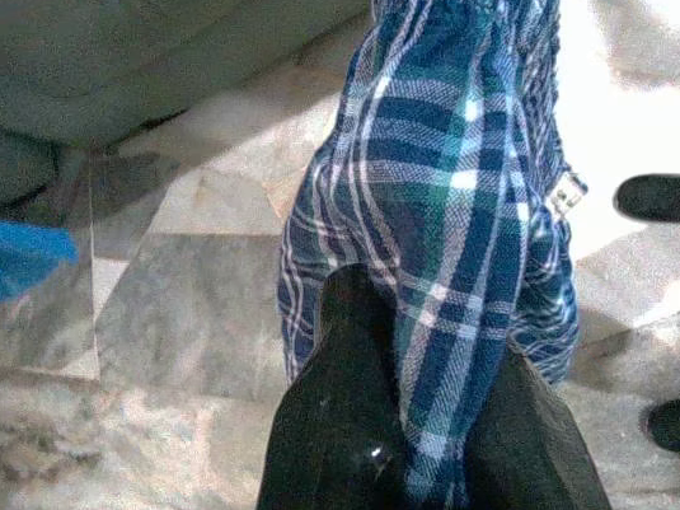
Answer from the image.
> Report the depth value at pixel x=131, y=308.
1004 mm
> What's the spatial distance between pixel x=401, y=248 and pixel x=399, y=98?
22 mm
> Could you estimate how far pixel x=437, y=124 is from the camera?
70 mm
